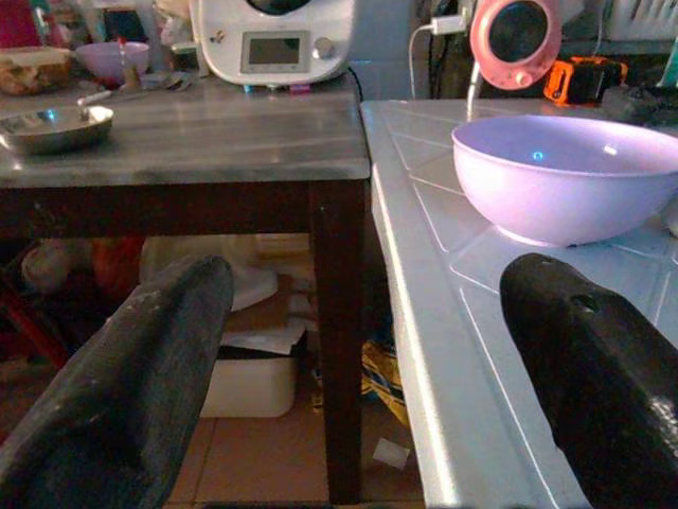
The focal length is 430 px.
Relative to the camera, is pixel (x=149, y=493) farther off than the bowl at (x=566, y=174)? no
depth of pixel (x=136, y=249)
Roughly is fine. 0.99 m
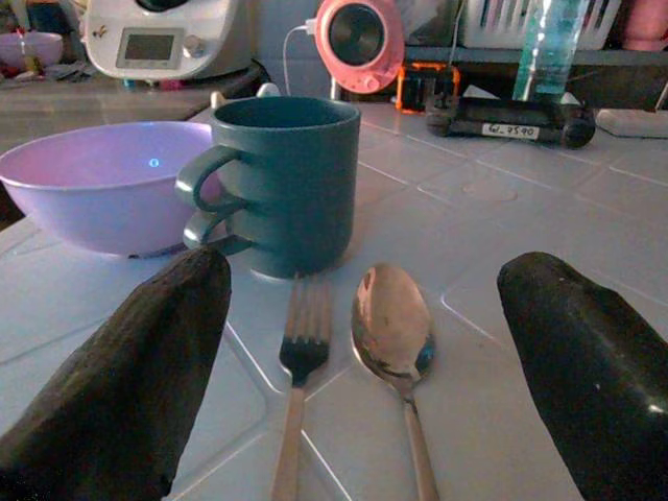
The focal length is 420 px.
Relative to the camera, is the spoon at (x=394, y=331) farther off than pixel (x=261, y=58)? no
depth of the fork at (x=297, y=402)
Roughly is fine. 0.16 m
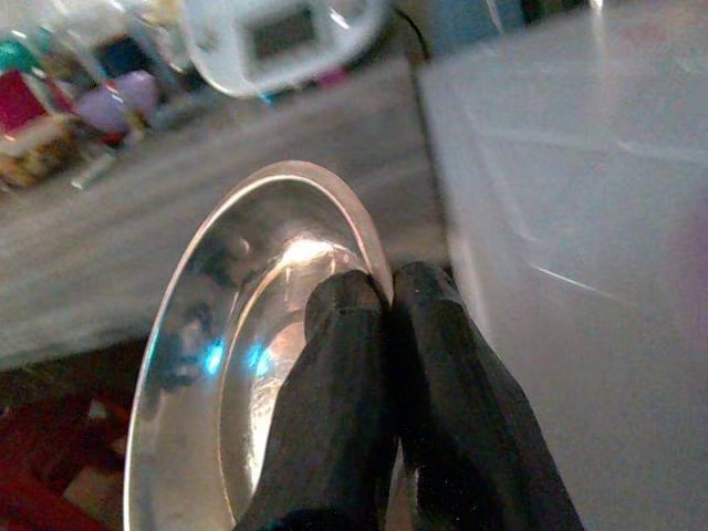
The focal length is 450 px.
Relative to the camera, is the steel plate at (x=232, y=365) farther off than pixel (x=510, y=218)? no
depth of pixel (x=636, y=345)
Roughly is fine. 0.14 m
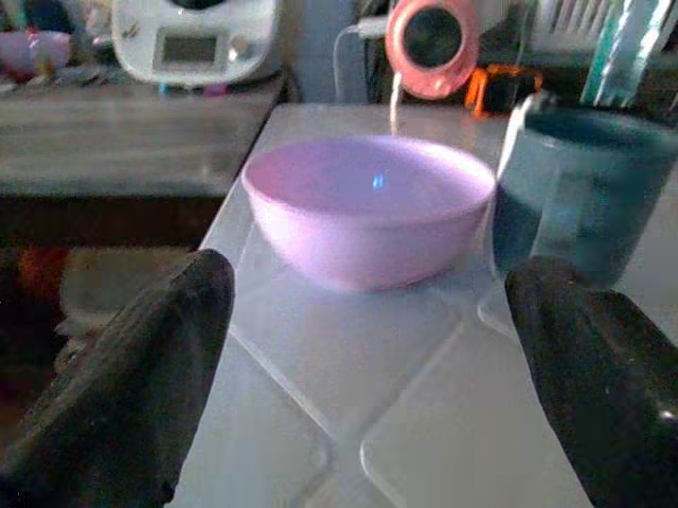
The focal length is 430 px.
Relative to the camera, is the teal cup at (x=577, y=191) farther off than pixel (x=89, y=321)? no
depth of pixel (x=327, y=268)
Roughly is fine. 0.20 m
